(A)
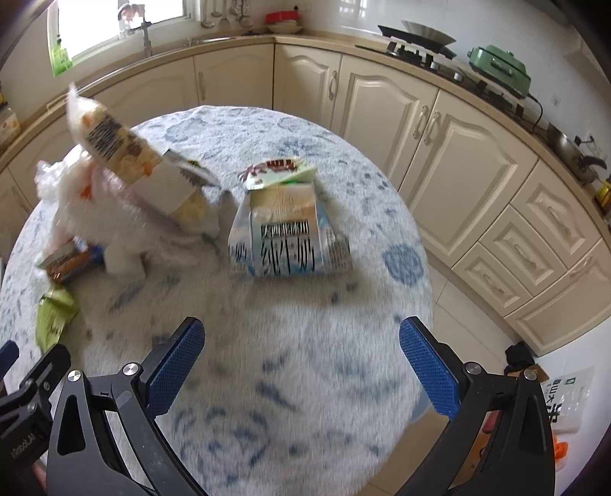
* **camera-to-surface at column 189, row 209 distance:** 15.6 cm
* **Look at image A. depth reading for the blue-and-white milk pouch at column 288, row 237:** 15.1 cm
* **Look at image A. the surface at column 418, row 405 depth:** 12.2 cm
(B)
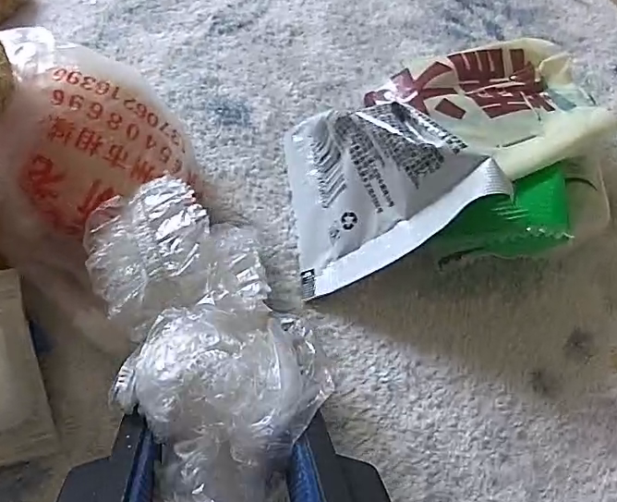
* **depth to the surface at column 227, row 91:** 18.5 cm
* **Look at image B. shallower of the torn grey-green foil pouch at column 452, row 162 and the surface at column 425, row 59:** the torn grey-green foil pouch at column 452, row 162
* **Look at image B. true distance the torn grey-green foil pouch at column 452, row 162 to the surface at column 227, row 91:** 9.0 cm
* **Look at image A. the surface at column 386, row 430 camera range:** 11.1 cm
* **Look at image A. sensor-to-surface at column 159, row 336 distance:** 13.7 cm
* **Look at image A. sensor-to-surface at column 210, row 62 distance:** 69.6 cm
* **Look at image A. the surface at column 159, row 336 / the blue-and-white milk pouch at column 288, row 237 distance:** 11.6 cm
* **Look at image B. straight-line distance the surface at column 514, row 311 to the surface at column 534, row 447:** 3.5 cm
